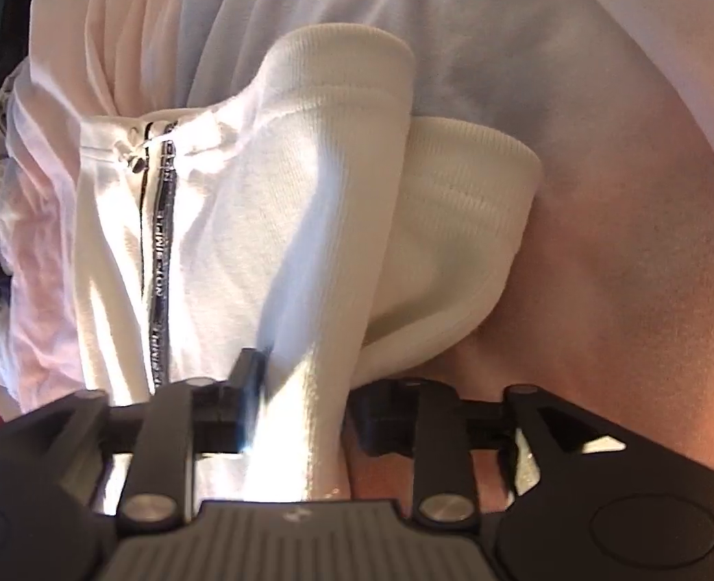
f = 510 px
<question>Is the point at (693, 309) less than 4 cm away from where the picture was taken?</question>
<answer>no</answer>
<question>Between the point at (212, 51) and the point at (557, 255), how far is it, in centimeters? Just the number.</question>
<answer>18.6</answer>
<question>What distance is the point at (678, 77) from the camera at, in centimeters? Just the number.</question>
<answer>8.5</answer>
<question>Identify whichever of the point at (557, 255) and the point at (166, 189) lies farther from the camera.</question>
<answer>point at (166, 189)</answer>
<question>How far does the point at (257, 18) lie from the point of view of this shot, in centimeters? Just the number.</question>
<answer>19.7</answer>
